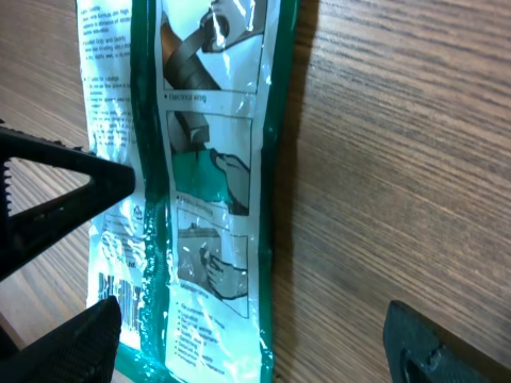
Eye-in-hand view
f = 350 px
> How much reach is still needed along the approach axis to get level with the package? No need to be exact. Tell me briefly.
85 millimeters more.
> Determine the axial distance between the fingertips and the barcode. No need to be exact. Tell me briefly.
The barcode is 89 millimeters ahead.
> Should the jaws be shifted right to match up with the package?
No
